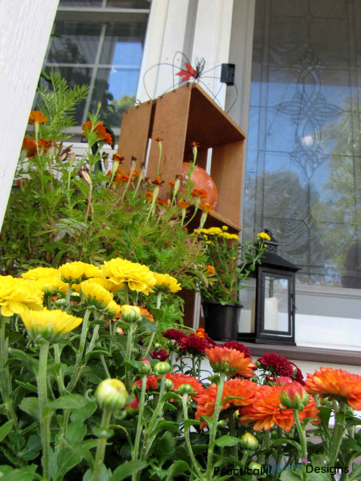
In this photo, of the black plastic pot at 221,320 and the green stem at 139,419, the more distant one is the black plastic pot.
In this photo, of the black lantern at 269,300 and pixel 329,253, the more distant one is pixel 329,253.
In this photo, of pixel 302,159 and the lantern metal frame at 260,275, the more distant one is pixel 302,159.
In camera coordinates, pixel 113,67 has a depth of 5.5 ft.
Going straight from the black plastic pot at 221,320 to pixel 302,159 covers 2.4 ft.
